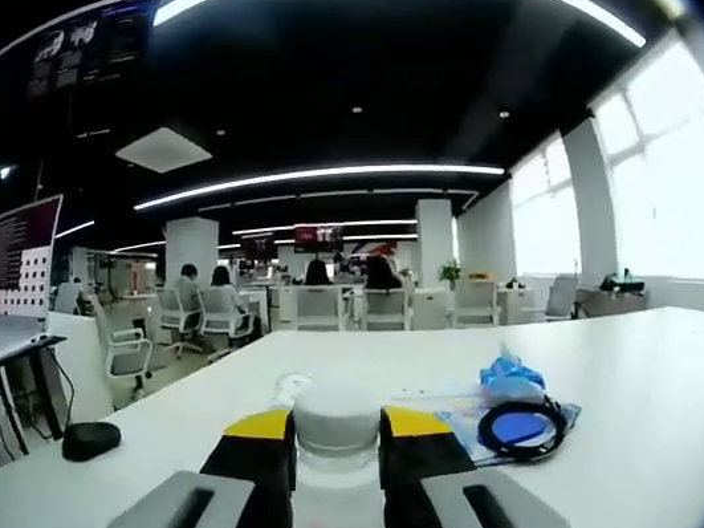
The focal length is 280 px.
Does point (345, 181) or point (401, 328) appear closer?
point (401, 328)

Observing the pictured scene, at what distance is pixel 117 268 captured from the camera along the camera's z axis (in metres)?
3.939

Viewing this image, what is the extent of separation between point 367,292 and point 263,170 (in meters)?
2.947

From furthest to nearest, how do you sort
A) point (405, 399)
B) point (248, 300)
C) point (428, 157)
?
point (428, 157), point (248, 300), point (405, 399)

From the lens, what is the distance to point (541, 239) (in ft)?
11.728

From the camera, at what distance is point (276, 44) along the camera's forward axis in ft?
6.168

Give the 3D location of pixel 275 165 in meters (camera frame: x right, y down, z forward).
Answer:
(-1.248, -1.633, 4.293)

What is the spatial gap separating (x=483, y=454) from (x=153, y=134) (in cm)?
406.1

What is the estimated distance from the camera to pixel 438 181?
5240 mm

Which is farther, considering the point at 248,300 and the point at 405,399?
the point at 248,300

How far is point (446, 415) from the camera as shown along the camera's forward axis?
32.9cm

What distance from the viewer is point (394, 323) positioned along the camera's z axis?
2.790 meters

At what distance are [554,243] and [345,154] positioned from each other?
3.424 metres

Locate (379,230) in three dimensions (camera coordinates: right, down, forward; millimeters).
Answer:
(565, -688, 5675)

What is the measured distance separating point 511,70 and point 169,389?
11.276 feet

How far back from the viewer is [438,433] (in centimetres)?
7.5

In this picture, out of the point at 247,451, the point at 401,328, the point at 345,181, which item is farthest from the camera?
the point at 345,181

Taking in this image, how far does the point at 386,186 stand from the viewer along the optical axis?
17.573ft

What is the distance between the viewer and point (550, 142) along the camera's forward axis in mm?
3103

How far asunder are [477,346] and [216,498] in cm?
83.5

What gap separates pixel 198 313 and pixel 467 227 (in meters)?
5.829

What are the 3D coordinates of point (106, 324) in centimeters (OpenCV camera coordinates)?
(-177.5, 40.9, 141.4)
